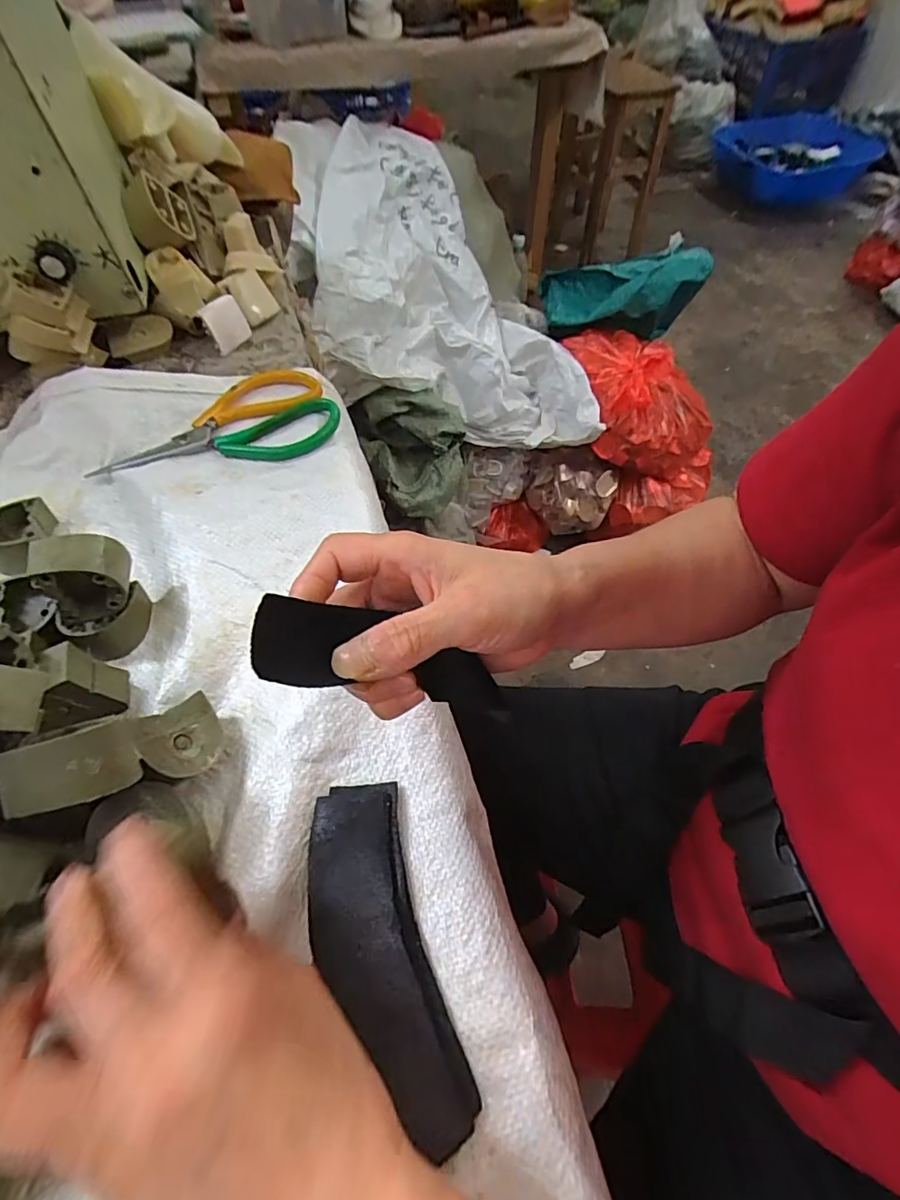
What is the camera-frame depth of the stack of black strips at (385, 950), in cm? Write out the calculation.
Edge pixels: (332, 788), (433, 1165)
Actual span across the view: about 18.0 cm
Span in pixels = sqrt((433 - 332)^2 + (1165 - 788)^2) = 390 px
Focal length: about 520 px
Depth = focal length * actual span / span in pixels = 520 * 18.0 / 390 = 24.0 cm
